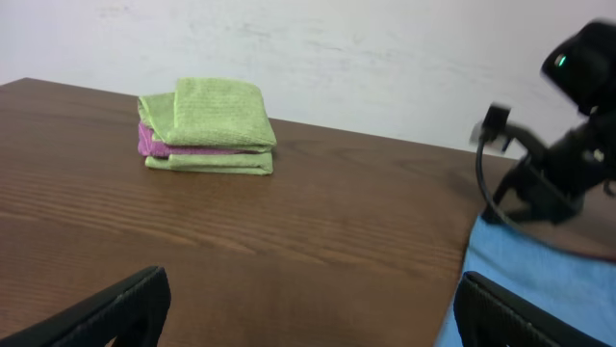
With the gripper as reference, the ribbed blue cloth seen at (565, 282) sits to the right.
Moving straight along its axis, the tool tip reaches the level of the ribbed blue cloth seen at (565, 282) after 194 millimetres.
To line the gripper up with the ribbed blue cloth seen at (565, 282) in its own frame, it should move 294 millimetres to the right and 196 millimetres down.
